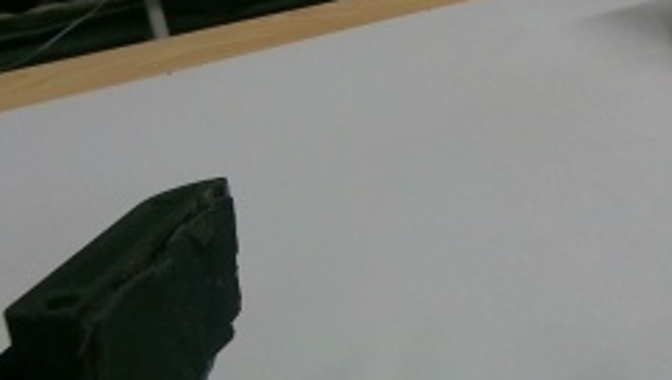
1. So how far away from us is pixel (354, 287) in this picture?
Along the camera's viewing axis, pixel (354, 287) is 25.7 cm out.
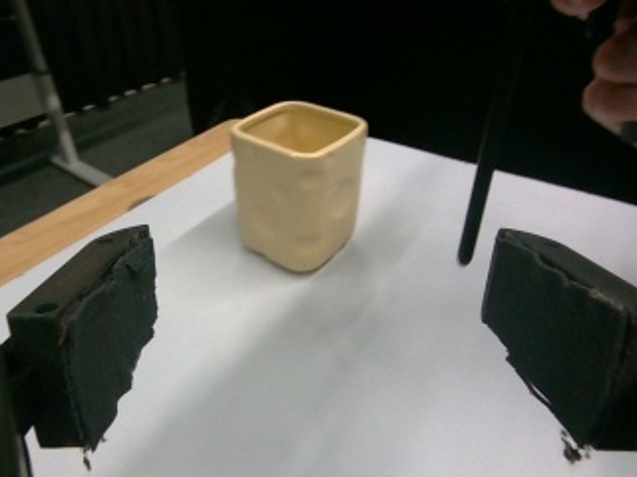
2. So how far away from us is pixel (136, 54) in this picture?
Along the camera's viewing axis, pixel (136, 54) is 226.4 cm out.
